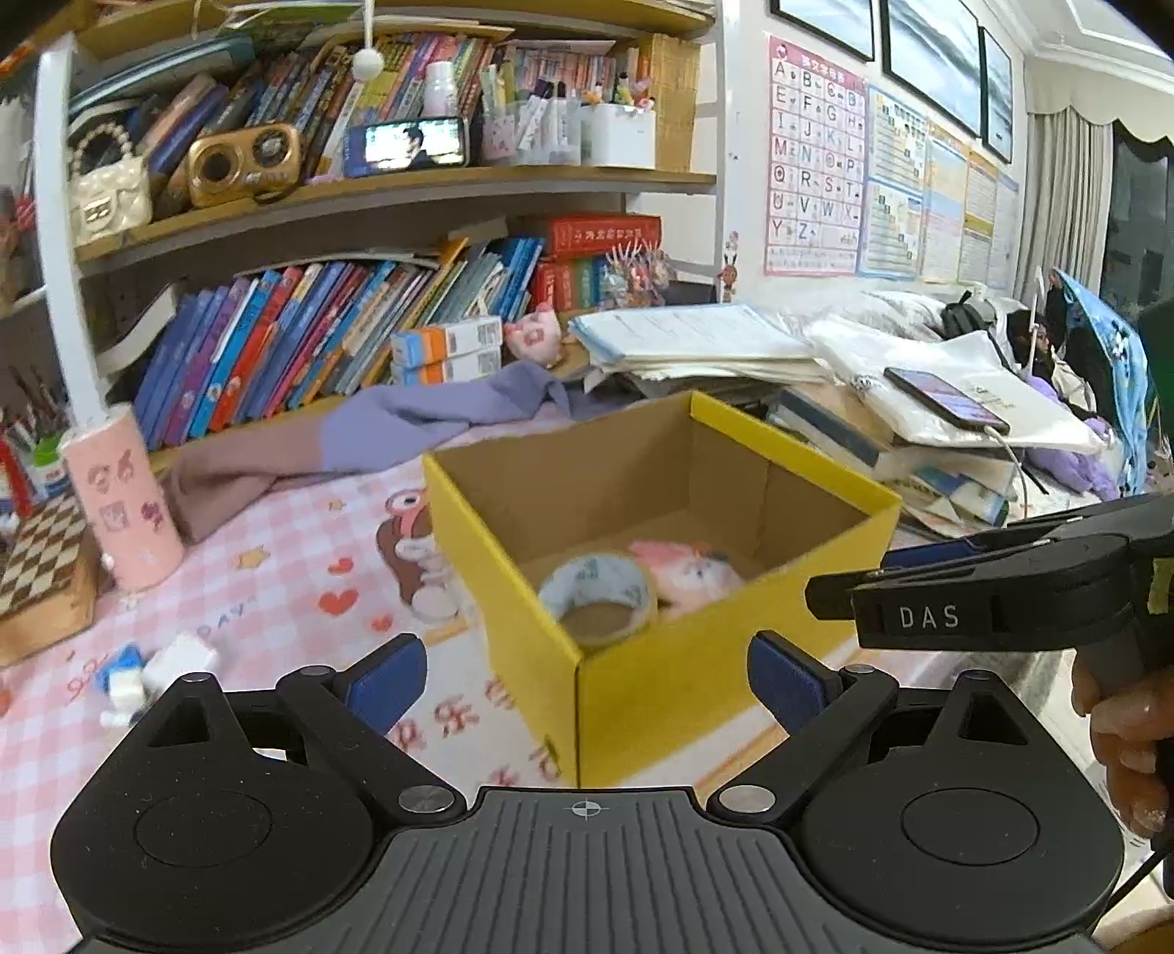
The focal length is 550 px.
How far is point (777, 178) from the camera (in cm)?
120.2
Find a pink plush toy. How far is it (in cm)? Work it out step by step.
Position in the image: (536, 339)
Endpoints: (513, 354), (560, 328)
Size in the image = √((560 − 513)² + (354 − 328)²) = 54 px
Physical size ≈ 7.5 cm
Depth = focal length × physical size / size in the image = 550 × 7.5 / 54 = 76.4 cm
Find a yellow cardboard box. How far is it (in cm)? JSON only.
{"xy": [682, 468], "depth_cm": 49.5}
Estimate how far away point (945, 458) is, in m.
0.50
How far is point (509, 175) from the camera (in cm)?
61.0
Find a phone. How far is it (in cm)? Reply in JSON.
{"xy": [405, 144], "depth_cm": 54.2}
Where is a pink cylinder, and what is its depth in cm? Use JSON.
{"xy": [119, 494], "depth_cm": 35.6}
